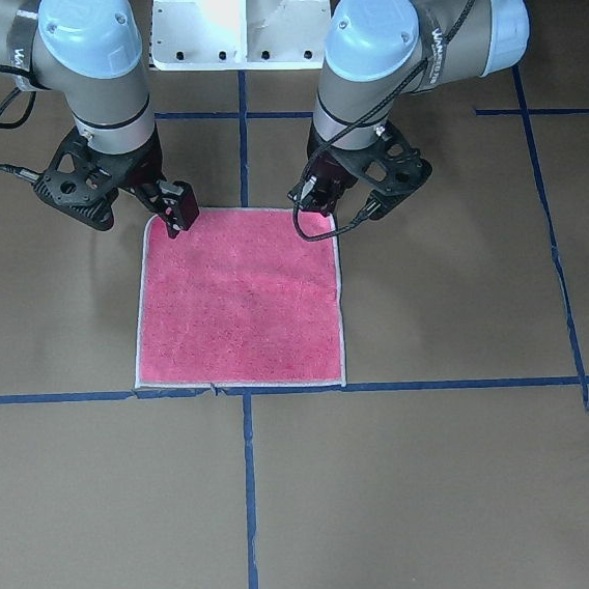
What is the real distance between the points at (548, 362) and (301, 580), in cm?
38.6
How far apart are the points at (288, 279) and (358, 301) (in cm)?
9.0
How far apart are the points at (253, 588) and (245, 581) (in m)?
0.011
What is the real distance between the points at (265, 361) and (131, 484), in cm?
20.3
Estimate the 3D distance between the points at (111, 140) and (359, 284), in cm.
35.3
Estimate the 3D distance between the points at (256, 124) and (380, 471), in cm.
49.4
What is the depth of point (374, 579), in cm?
75.7
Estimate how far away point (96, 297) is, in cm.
87.6
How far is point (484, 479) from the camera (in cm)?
80.5
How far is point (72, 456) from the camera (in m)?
0.794
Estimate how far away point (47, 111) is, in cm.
97.7
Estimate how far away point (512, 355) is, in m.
0.866
